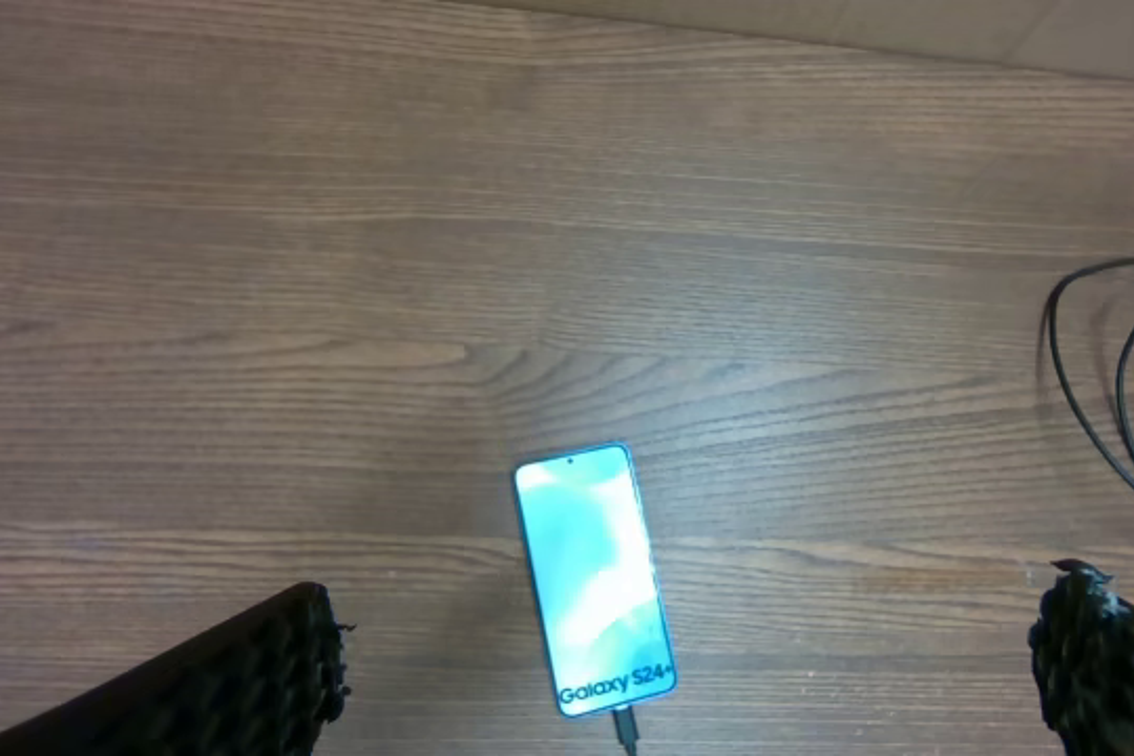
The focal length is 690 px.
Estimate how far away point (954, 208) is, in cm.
51.8
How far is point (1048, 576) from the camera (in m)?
0.48
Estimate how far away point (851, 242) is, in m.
0.50
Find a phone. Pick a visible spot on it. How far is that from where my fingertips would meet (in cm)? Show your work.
Where the fingertips would meet: pixel (660, 620), depth: about 9.5 cm
Phone: pixel (584, 526), depth: about 43.2 cm
Forward = object depth - fingertip depth = 43.2 - 9.5 = 33.7 cm
Right of the fingertips: about -5.1 cm
Down from the fingertips: about 5.9 cm
Straight-line distance = sqrt(forward^2 + right^2 + down^2) = sqrt(33.7^2 + (-5.1)^2 + 5.9^2) = 34.6 cm
